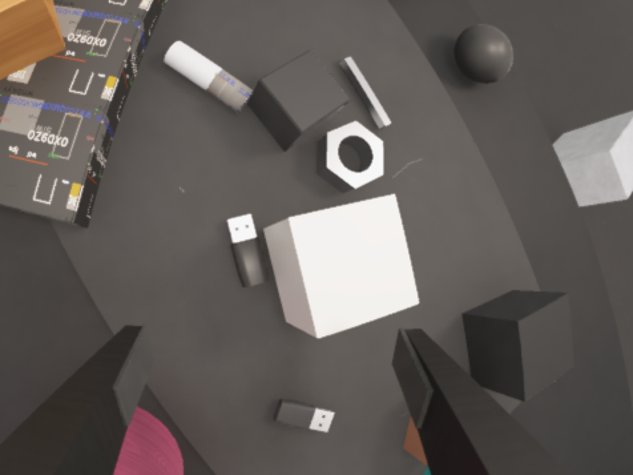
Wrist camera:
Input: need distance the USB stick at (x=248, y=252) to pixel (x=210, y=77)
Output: around 0.091 meters
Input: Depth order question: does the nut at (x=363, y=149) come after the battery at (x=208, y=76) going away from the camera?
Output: yes
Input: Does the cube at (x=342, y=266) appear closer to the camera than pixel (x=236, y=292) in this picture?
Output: yes
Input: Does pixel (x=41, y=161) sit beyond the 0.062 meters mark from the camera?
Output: yes
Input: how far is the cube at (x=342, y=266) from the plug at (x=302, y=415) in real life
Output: around 0.090 meters
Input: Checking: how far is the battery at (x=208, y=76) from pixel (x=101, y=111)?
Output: around 0.058 meters
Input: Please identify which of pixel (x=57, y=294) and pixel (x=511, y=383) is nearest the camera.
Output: pixel (x=57, y=294)
